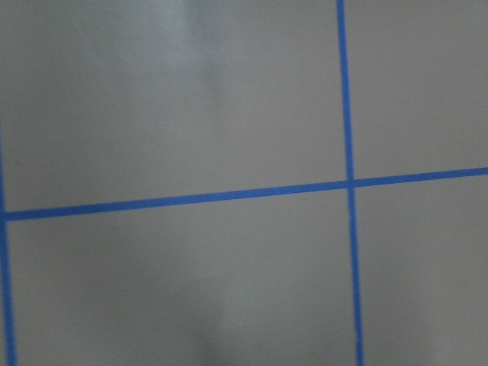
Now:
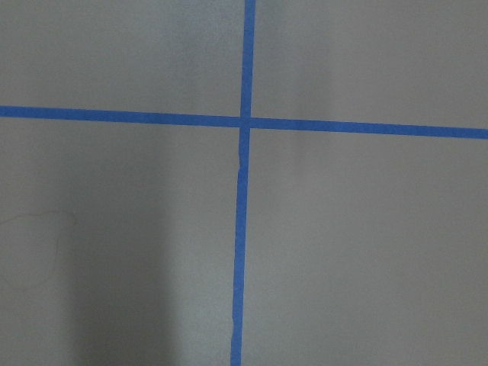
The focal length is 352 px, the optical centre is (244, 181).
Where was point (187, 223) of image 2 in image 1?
[317, 264]
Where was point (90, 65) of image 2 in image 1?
[233, 156]
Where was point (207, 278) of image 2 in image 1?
[335, 304]
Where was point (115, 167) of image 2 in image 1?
[260, 231]
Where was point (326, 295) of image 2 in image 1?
[418, 301]
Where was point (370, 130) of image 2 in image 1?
[436, 176]
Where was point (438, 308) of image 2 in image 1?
out of view
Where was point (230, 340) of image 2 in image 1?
[356, 346]
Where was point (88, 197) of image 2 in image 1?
[243, 257]
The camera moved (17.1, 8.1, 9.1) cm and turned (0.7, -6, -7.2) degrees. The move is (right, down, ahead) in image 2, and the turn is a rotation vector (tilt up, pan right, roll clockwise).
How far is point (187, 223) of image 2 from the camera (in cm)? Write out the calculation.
In image 1: (317, 264)
Lens distortion: small
Corrected for the turn = (317, 264) rotated by (-0.7, 6, 7.2) degrees = (345, 282)
Shift in x = 345 - 187 = 158 px
Pixels from centre = 345 - 244 = 101 px
Depth = (focal length * move right - pixels from centre * move ahead) / shift = (352 * 17.1 - 101 * 9.1) / 158 = (6019.2 - 919.1) / 158 = 5100.1 / 158 = 32.3 cm
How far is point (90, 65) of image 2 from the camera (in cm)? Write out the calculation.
In image 1: (233, 156)
Lens distortion: small
Corrected for the turn = (233, 156) rotated by (-0.7, 6, 7.2) degrees = (273, 161)
Shift in x = 273 - 90 = 183 px
Pixels from centre = 273 - 244 = 29 px
Depth = (focal length * move right - pixels from centre * move ahead) / shift = (352 * 17.1 - 29 * 9.1) / 183 = (6019.2 - 263.9) / 183 = 5755.3 / 183 = 31.4 cm
